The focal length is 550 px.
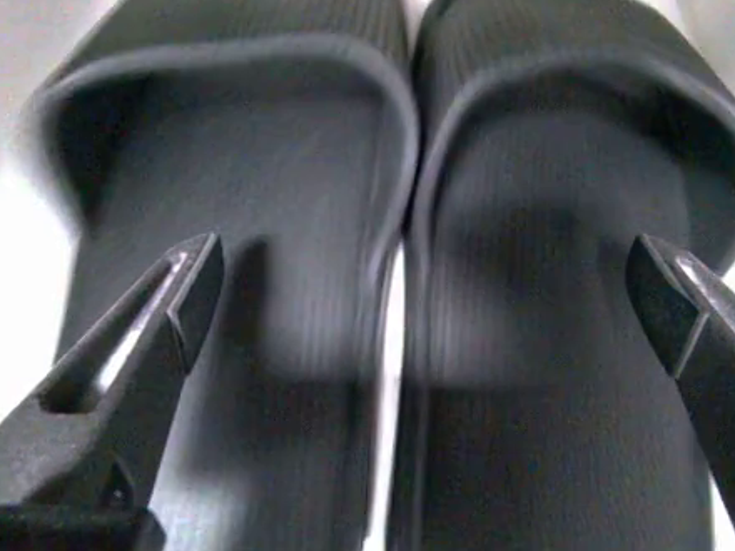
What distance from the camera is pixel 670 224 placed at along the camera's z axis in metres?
0.14

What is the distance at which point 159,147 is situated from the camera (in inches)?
6.05

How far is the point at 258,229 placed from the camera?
0.14 metres

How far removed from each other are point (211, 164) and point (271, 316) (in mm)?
47

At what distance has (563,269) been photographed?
0.13m

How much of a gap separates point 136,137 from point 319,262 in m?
0.07

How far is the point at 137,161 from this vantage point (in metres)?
0.15

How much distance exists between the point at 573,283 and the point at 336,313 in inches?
2.31

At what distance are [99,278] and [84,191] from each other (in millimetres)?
25

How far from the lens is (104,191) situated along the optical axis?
0.16 m

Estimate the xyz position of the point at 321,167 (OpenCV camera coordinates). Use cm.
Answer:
(-1.2, -2.8, 14.4)

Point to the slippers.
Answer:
(578,164)

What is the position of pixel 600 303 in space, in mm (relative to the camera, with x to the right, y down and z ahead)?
(58, 7, 132)

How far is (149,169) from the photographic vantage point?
15.4 cm

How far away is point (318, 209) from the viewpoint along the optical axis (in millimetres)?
143
